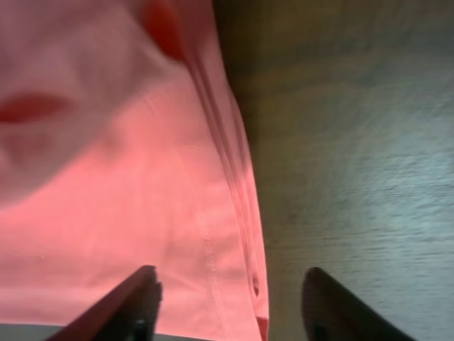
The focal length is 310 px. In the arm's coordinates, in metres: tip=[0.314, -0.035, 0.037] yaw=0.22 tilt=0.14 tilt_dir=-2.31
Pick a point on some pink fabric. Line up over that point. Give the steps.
Pink fabric: at (93, 178)
Where the gripper would land: (242, 200)
Offset right in the image ~ -0.067 m
Offset up in the image ~ 0.007 m
Image right, in the arm's axes = (cos(yaw), sin(yaw)) = (cos(0.22), sin(0.22)) = (0.976, 0.218)
Image up, in the arm's axes = (-sin(yaw), cos(yaw)) = (-0.218, 0.976)
Move = offset right * image right + offset up * image up = -0.067 * (0.976, 0.218) + 0.007 * (-0.218, 0.976) = (-0.067, -0.008) m
New position = tip + move = (0.314, -0.035) + (-0.067, -0.008) = (0.247, -0.043) m
Length of the move = sqrt((-0.067)**2 + (-0.008)**2) = 0.067 m
Lined up already (within 0.02 m)? 0.067 >= 0.02, so no
